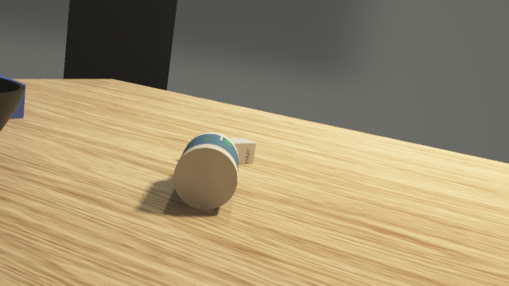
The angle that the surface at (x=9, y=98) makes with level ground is 76°.
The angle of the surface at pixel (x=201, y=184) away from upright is 0°.
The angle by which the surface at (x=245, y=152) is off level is 90°.
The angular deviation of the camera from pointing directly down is 79°.
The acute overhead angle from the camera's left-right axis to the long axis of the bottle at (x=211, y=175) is 89°.
